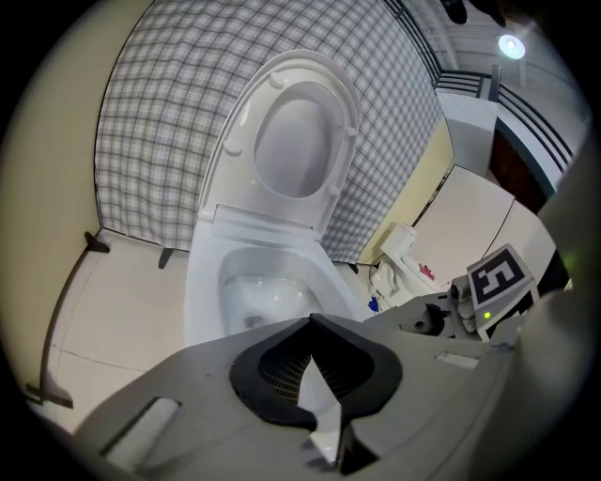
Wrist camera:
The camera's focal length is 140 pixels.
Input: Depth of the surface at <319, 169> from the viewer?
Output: About 402 mm
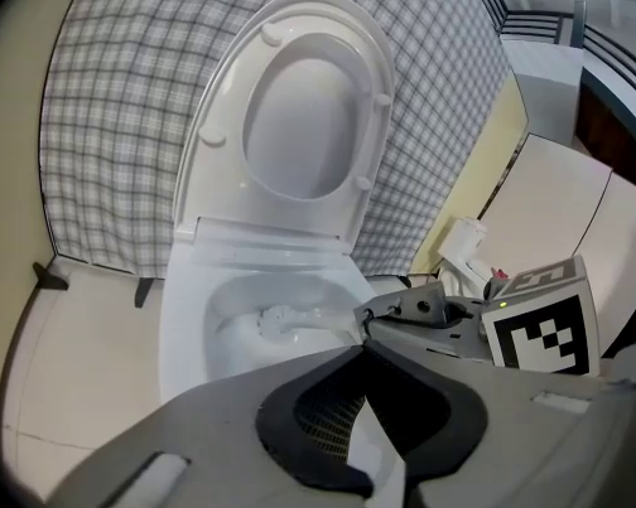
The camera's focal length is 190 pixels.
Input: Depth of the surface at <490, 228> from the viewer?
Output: About 1220 mm
